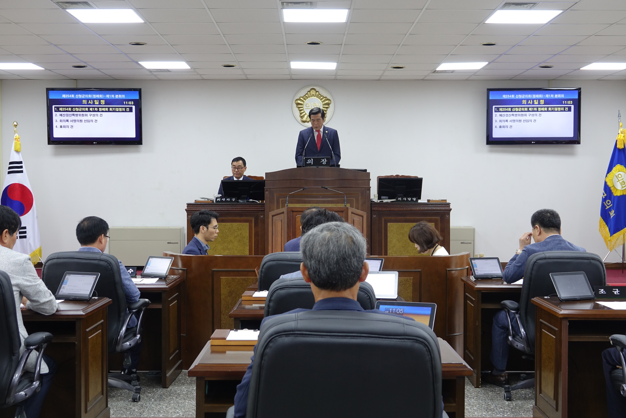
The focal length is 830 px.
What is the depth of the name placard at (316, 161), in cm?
953.9
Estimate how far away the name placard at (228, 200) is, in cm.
959.7
